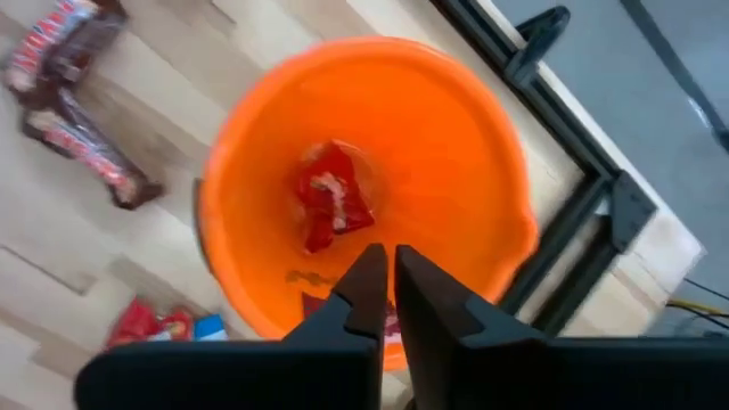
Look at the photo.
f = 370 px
> Of the point at (194,148) and the point at (625,62), which sits deeper in the scene?
the point at (625,62)
> dist the red packet located at (332,207) to the orange bucket located at (376,148), in centimetres?
5.7 centimetres
> Now find how far the point at (194,148) is from the point at (625,62). Give it in centimetres.
165.2 centimetres
> quick q: the point at (154,279) under 20 centimetres from the cam?
no
> How far does the red packet located at (332,207) lie from the point of view of this shot, in centimetres?
28.8 centimetres
> Based on this photo, what's the distance between the point at (91,66) and the point at (728,114), in centimetres?
219.3 centimetres
